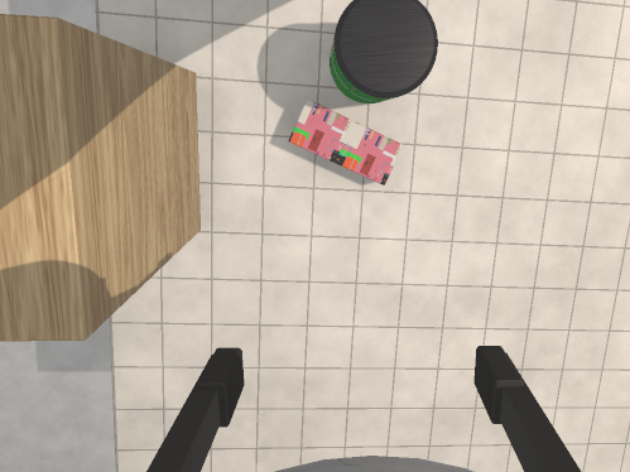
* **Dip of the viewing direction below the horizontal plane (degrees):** 75
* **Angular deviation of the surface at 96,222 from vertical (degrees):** 0
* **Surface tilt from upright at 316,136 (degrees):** 90
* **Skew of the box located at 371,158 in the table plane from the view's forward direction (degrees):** 66
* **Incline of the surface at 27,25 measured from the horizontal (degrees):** 0
